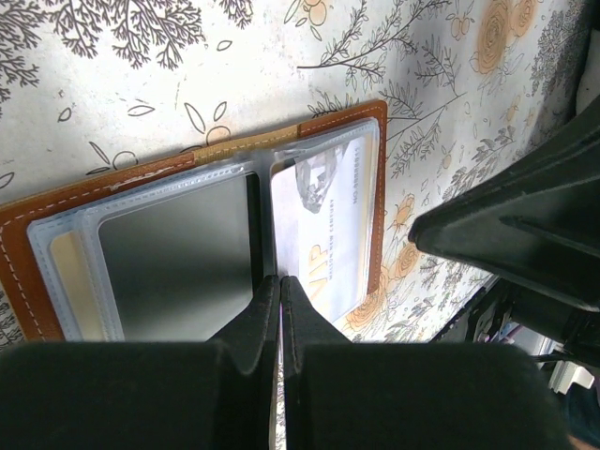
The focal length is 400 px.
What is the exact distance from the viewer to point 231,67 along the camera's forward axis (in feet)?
0.41

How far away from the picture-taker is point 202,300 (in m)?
0.14

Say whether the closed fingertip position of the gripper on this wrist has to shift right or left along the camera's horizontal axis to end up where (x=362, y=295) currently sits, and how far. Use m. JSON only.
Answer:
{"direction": "right", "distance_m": 0.039}

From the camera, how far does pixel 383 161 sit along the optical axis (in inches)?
7.85

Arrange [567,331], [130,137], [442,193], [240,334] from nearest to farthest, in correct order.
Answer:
[240,334] → [130,137] → [442,193] → [567,331]

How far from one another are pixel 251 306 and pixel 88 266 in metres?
0.04

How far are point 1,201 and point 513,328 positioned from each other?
57.9 centimetres

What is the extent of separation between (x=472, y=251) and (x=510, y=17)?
6.47 inches

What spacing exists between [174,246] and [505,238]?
135mm

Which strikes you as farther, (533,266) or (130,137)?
(533,266)

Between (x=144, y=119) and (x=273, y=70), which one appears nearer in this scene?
(x=144, y=119)

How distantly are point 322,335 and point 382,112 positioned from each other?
129 millimetres

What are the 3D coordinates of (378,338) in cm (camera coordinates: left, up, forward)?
(-5.4, -7.9, 27.8)

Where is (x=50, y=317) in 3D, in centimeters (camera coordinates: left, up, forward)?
(6.7, -2.5, 10.5)

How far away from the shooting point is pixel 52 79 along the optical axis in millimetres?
93

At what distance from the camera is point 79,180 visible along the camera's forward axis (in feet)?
0.34

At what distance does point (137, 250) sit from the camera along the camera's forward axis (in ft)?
0.37

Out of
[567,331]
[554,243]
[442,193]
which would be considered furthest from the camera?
[567,331]

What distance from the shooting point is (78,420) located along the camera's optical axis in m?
0.03

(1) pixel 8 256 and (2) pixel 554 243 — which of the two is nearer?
(1) pixel 8 256

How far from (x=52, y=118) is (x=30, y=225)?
1.04 inches

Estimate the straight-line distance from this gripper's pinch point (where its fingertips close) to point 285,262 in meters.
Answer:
0.006

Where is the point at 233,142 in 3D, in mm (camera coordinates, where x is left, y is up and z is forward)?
(22, 27, 135)

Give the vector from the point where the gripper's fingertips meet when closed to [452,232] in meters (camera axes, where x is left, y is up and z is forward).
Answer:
(-0.070, 0.017, 0.022)

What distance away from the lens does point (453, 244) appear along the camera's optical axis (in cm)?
17.3

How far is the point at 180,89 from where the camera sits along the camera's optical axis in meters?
0.12

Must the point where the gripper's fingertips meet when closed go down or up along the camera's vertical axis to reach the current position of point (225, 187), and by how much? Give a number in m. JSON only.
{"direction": "up", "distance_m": 0.032}
